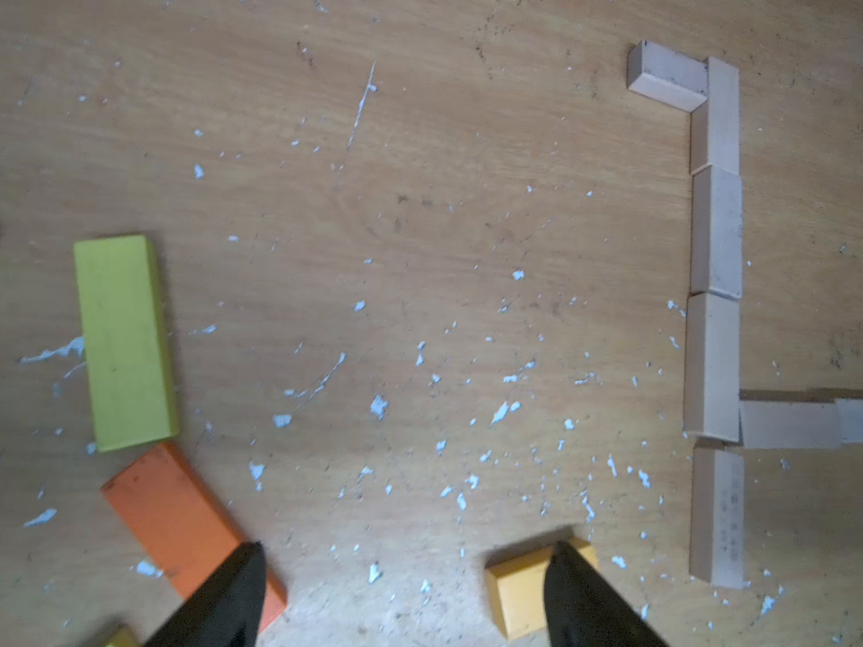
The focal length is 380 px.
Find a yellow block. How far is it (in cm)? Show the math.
Pixel: (135, 413)
Endpoints: (110, 237), (138, 443)
Span in pixels = √((138 − 110)² + (443 − 237)²) = 208 px
Physical span ≈ 8.8 cm
Depth = focal length × physical span / span in pixels = 380 × 8.8 / 208 = 16.1 cm
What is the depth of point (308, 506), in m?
0.191
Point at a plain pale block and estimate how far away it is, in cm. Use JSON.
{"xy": [718, 467], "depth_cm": 23.9}
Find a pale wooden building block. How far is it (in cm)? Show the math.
Pixel: (665, 74)
Endpoints: (628, 60), (706, 91)
Span in pixels = √((706 − 628)² + (91 − 60)²) = 84 px
Physical span ≈ 6.2 cm
Depth = focal length × physical span / span in pixels = 380 × 6.2 / 84 = 28.0 cm
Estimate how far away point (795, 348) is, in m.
0.288
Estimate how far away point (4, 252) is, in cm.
17.4
